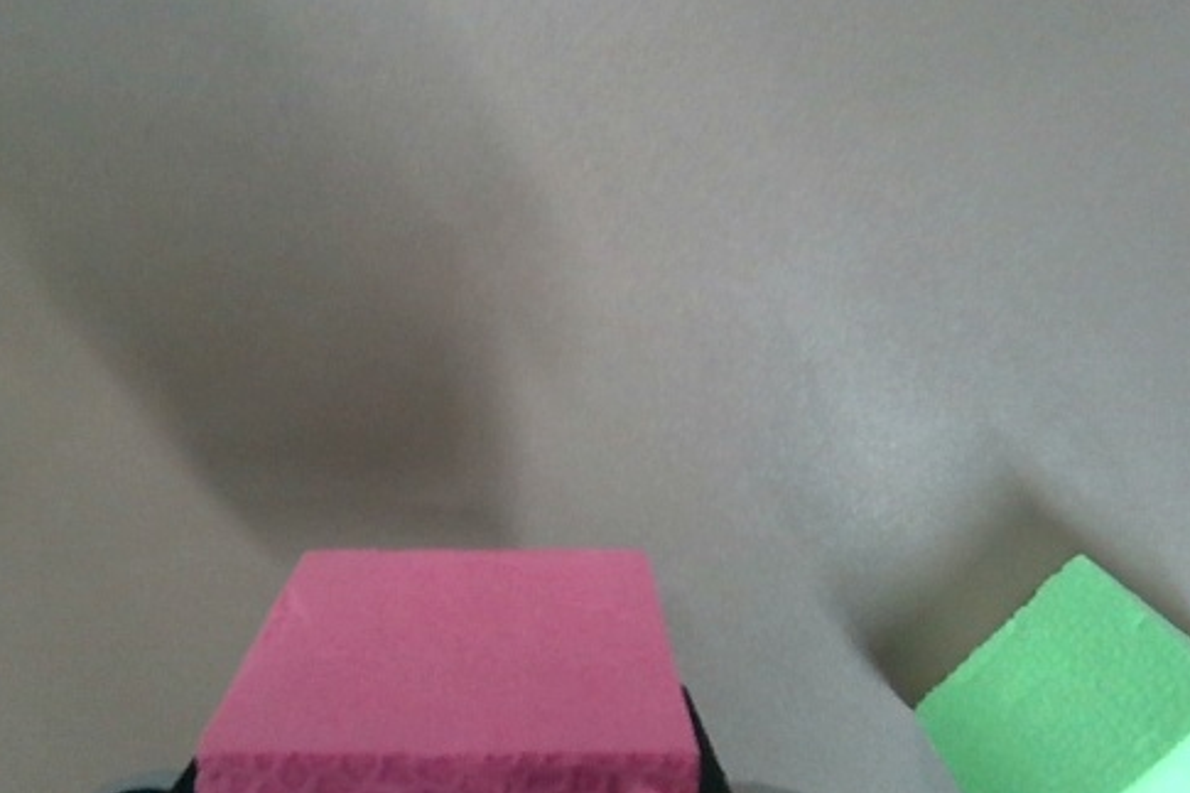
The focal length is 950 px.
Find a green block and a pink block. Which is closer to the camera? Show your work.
Green block: at (1115, 757), depth ~ 19.7 cm
Pink block: at (450, 754), depth ~ 10.8 cm
Compare the depths: 10.8 < 19.7
Closer: pink block
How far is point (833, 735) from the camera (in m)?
0.257
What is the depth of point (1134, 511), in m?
0.236
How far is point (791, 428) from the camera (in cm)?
23.1
